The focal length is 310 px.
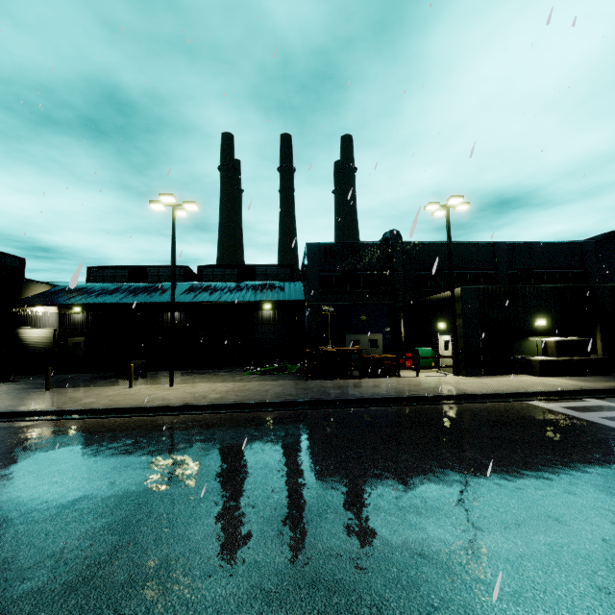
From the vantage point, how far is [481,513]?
15.6 ft

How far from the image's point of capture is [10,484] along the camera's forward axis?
6098 mm

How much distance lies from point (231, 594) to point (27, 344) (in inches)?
1317

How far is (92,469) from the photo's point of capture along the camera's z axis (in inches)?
265

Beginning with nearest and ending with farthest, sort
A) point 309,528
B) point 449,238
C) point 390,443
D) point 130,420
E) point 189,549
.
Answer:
point 189,549
point 309,528
point 390,443
point 130,420
point 449,238

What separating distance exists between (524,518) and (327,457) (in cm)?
372

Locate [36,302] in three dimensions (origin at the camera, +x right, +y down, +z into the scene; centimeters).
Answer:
(-2225, -43, 2520)

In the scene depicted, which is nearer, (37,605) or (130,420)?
(37,605)

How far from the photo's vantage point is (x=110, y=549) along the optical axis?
416 cm

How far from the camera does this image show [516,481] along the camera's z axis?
18.8ft

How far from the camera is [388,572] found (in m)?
3.65

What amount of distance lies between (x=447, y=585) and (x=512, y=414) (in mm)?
8602

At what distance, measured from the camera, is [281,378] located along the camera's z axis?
19234mm

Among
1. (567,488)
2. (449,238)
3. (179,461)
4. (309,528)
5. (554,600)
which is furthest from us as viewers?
(449,238)

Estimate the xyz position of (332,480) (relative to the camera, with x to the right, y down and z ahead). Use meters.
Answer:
(0.47, 3.35, 5.94)

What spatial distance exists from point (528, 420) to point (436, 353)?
11.1m

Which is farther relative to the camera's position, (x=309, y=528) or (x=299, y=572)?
(x=309, y=528)

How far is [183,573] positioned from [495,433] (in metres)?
8.11

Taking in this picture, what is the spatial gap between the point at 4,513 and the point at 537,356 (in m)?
20.9

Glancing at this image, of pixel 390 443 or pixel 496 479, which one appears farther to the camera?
pixel 390 443

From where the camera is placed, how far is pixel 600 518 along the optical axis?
4574mm

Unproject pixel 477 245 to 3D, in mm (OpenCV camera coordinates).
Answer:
(14461, -5285, 26219)

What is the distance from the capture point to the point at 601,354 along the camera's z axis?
1744cm
